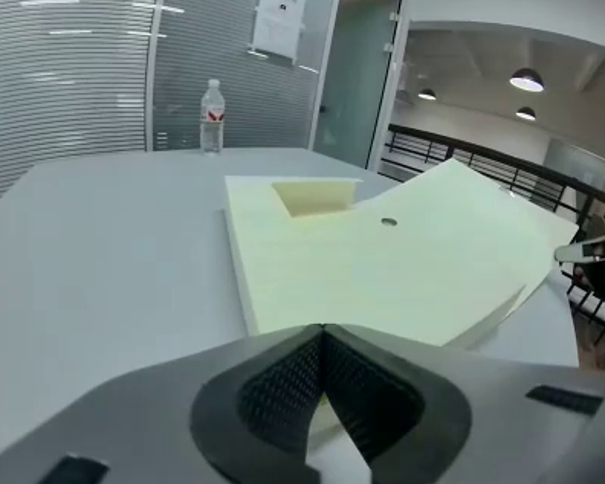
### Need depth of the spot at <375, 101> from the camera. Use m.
1.967 m

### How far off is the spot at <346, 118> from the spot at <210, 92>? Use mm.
1764 mm

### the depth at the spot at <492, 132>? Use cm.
329.8 cm

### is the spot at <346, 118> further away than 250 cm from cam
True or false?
False

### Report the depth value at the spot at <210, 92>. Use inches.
22.2 in

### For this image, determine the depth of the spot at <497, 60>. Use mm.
2278 mm

